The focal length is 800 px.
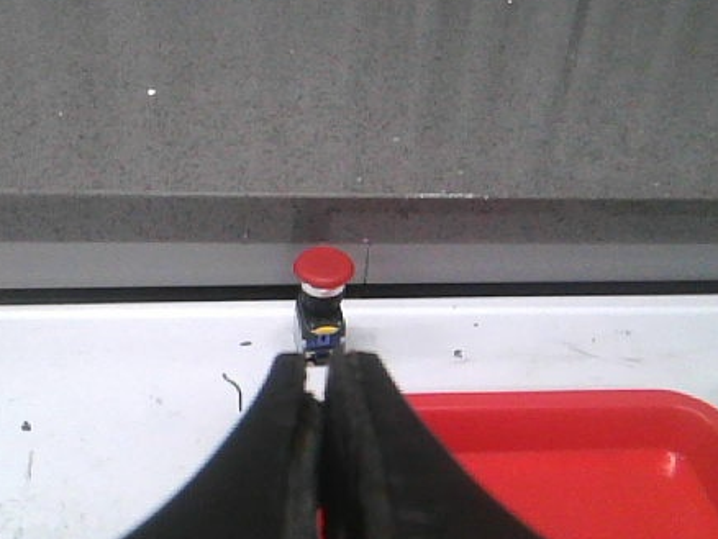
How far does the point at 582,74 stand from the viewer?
2.402 feet

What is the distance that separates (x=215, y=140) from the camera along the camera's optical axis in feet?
1.923

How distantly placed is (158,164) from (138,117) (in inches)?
2.91

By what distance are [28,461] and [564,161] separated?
41.5 cm

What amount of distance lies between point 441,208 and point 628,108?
23.1cm

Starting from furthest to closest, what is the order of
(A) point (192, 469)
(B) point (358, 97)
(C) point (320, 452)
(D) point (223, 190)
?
(B) point (358, 97), (D) point (223, 190), (A) point (192, 469), (C) point (320, 452)

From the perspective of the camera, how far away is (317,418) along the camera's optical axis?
0.373 feet

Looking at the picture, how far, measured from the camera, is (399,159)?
22.98 inches

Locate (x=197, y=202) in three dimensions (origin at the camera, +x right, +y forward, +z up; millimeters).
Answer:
(-108, 531, 45)

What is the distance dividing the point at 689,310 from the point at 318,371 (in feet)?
0.967

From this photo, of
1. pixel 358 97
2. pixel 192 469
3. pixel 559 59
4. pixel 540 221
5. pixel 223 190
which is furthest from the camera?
pixel 559 59

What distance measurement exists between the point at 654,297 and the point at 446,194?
7.96 inches

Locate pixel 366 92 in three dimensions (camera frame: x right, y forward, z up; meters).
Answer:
(0.006, 0.669, 0.149)

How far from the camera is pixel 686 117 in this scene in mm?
675

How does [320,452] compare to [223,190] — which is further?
[223,190]

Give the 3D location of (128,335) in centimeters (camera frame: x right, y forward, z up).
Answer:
(-15.9, 55.4, -4.5)

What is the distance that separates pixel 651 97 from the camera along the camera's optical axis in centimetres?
70.4

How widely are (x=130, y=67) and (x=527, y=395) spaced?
0.423m

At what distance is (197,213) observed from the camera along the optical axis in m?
0.537

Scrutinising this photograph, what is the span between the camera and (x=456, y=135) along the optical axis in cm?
62.0

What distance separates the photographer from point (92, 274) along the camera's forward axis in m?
0.569

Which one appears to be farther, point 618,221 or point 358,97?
point 358,97

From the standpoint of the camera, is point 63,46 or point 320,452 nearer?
point 320,452
